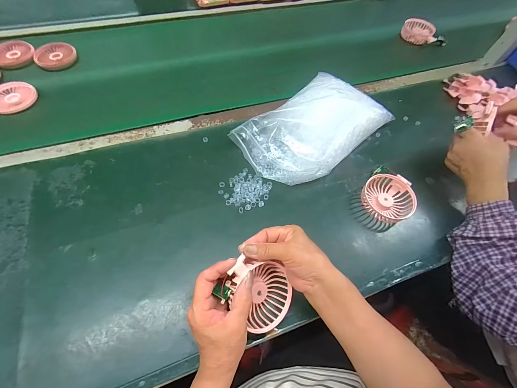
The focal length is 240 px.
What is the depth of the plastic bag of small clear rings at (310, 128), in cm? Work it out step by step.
Edge pixels: (256, 172), (371, 97)
Physical size ≈ 27.4 cm
Size in the image = √((371 − 256)² + (172 − 97)²) = 137 px
Distance = focal length × physical size ÷ size in the image = 240 × 27.4 ÷ 137 = 48.0 cm
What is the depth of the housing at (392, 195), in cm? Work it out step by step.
Edge pixels: (360, 198), (416, 198)
Physical size ≈ 10.1 cm
Size in the image = 416 − 360 = 56 px
Distance = focal length × physical size ÷ size in the image = 240 × 10.1 ÷ 56 = 43.3 cm
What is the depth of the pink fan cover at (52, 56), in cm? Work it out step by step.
Edge pixels: (33, 58), (77, 54)
Physical size ≈ 10.7 cm
Size in the image = √((77 − 33)² + (58 − 54)²) = 44 px
Distance = focal length × physical size ÷ size in the image = 240 × 10.7 ÷ 44 = 58.4 cm
